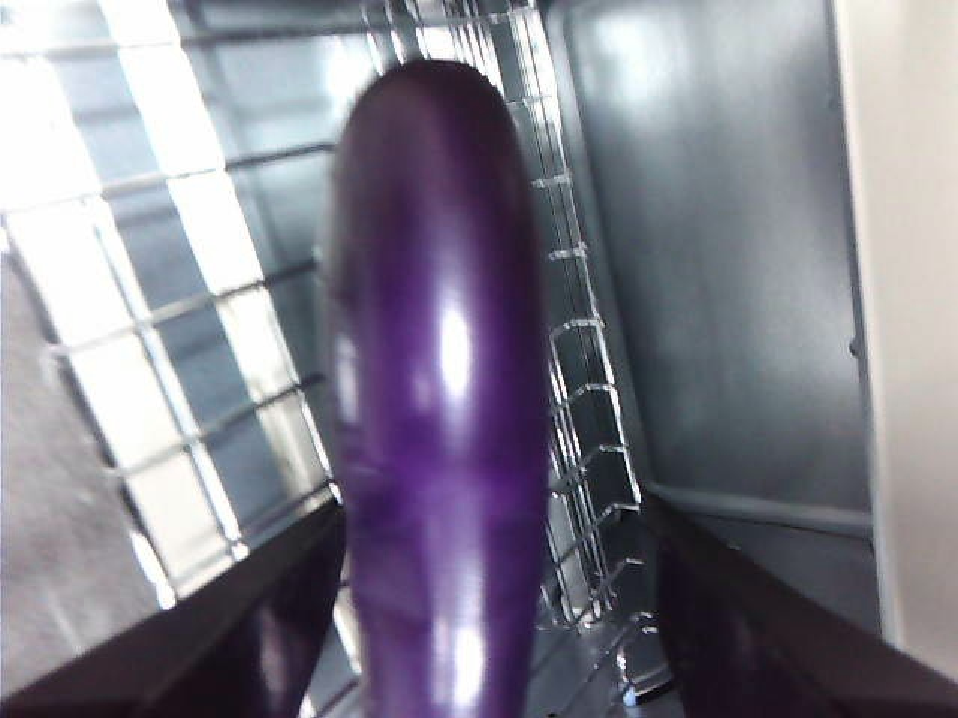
**Question:** In your own frame, how far and which ways do you need to move to touch the eggplant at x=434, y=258 (inches)? Just the number. Use signs: + is right and down and forward.
**Answer:** [-0.4, -1.9, -0.1]

